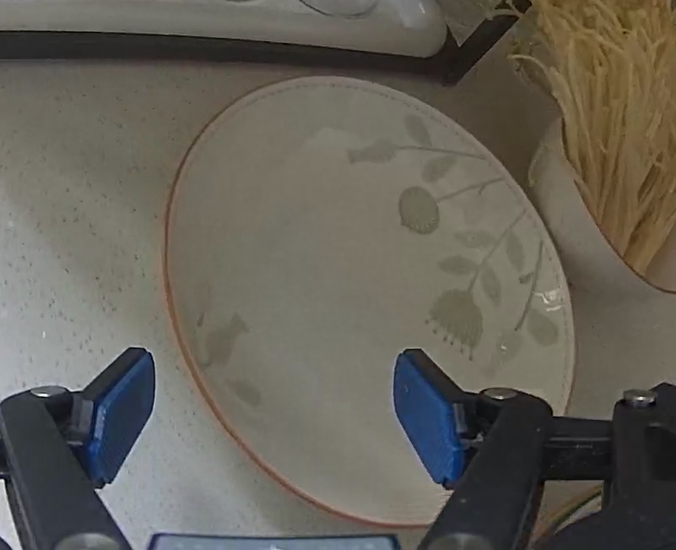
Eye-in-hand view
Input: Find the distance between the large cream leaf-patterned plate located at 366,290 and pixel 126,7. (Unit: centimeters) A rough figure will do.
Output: 16 cm.
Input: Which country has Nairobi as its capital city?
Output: Nairobi is the capital city of Kenya.
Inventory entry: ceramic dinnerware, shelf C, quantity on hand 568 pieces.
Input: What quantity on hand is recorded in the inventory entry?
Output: 568 pieces
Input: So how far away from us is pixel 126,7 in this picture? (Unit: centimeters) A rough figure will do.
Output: 24 cm.
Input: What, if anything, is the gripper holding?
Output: Nothing; its jaws are open.
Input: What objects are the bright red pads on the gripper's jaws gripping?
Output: The pads are blue, and they grip nothing.
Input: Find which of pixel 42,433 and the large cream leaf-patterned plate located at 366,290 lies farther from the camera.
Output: The large cream leaf-patterned plate located at 366,290.
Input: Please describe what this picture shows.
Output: A robotic gripper with blue pads is positioned above a pale plate with a plant design on a light speckled surface, beside a container of thin, pale yellow strands.
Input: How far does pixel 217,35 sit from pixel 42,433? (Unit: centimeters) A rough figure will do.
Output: 23 cm.
